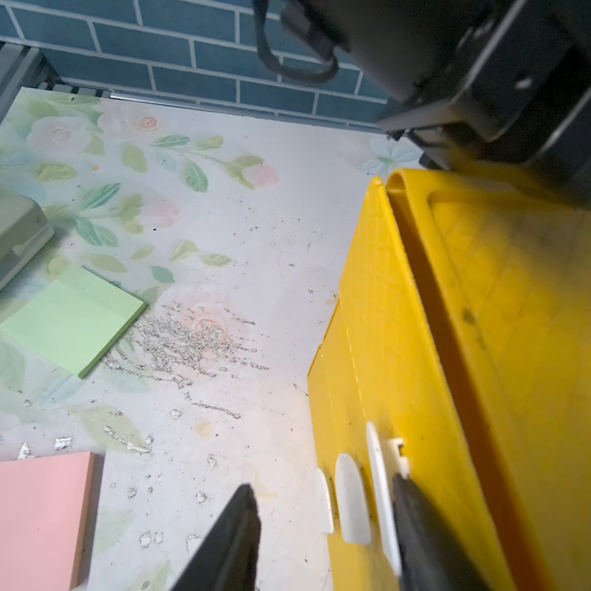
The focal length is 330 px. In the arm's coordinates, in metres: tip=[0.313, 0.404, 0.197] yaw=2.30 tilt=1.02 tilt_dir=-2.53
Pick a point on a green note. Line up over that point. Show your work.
Green note: pixel (73, 321)
Going straight down, the gripper lands at: (269, 511)
Error right in the picture: about -0.182 m
Error up in the picture: about 0.132 m
Picture right, in the arm's axes = (cos(yaw), sin(yaw)) = (cos(2.30), sin(2.30)) = (-0.666, 0.746)
Picture up, in the arm's axes = (-sin(yaw), cos(yaw)) = (-0.746, -0.666)
Move = error right * picture right + error up * picture up = -0.182 * (-0.666, 0.746) + 0.132 * (-0.746, -0.666) = (0.023, -0.224) m
Goal = tip + move = (0.313, 0.404) + (0.023, -0.224) = (0.336, 0.180) m
Distance to move = sqrt(0.023^2 + (-0.224)^2) = 0.225 m
Lined up already (within 0.02 m)? 0.225 >= 0.02, so no
